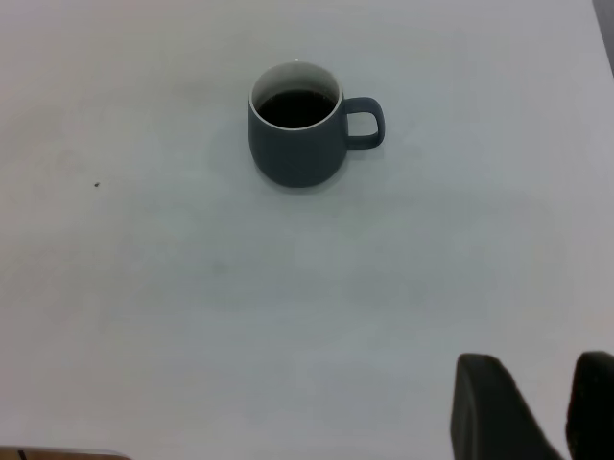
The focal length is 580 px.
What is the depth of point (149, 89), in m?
0.647
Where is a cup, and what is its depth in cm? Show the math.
Location: (294, 154)
Opposite edges: (272, 67), (339, 167)
Apparent span = sqrt((339 - 272)**2 + (167 - 67)**2) = 120 px
Real span ~ 11.4 cm
Distance = focal length * real span / apparent span = 580 * 11.4 / 120 = 55.1 cm
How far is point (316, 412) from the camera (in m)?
0.478
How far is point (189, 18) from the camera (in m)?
0.701
